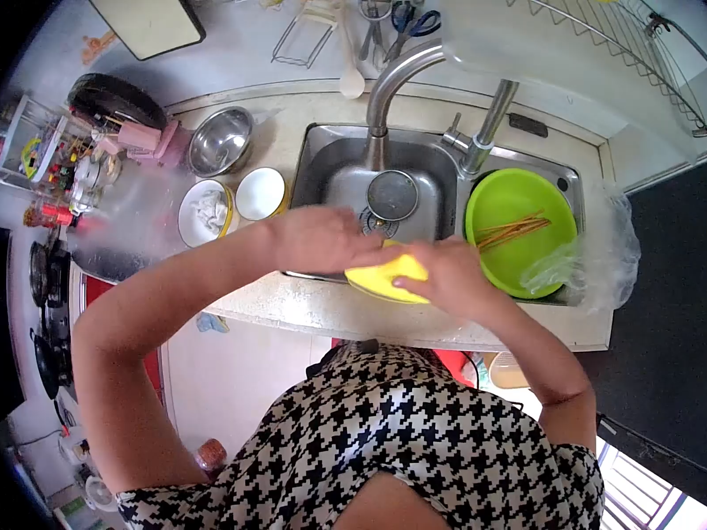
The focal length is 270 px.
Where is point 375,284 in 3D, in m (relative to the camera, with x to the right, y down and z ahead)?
(0.028, 0.025, 0.351)

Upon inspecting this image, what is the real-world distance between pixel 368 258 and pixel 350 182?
0.510m

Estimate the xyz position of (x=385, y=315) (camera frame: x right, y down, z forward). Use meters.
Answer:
(0.064, 0.102, 0.539)

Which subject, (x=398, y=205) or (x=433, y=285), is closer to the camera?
(x=433, y=285)

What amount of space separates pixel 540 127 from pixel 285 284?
72.5cm

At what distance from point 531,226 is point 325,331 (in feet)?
1.890

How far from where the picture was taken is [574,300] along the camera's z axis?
46.2 cm

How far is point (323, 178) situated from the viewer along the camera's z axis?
27.79 inches

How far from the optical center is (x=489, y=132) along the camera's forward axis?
0.404m

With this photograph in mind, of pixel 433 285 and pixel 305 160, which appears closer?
pixel 433 285

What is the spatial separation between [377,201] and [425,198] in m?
0.135

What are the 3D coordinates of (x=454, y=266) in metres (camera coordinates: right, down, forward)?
(0.108, 0.002, 0.277)

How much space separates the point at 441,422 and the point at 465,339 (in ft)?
1.137

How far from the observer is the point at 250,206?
54.2 cm

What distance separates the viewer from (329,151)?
63.0 centimetres

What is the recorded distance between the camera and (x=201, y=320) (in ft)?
4.330

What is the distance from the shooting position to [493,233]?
60.5 centimetres

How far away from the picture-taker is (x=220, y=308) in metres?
0.570

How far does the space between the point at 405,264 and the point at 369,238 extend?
0.056 m

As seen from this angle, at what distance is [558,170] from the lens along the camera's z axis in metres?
0.528
